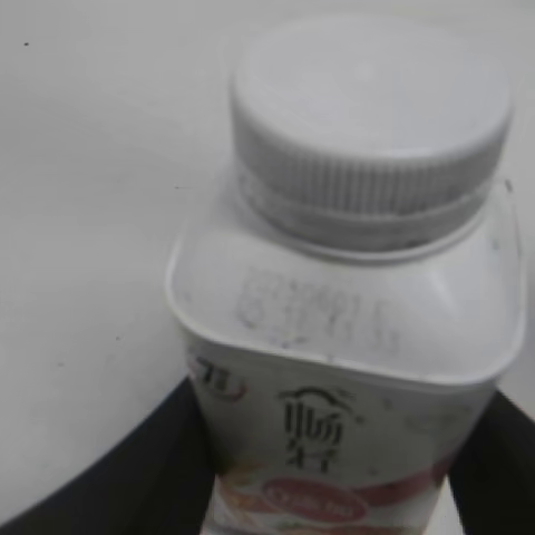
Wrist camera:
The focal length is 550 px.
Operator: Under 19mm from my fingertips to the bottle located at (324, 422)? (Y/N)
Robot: N.
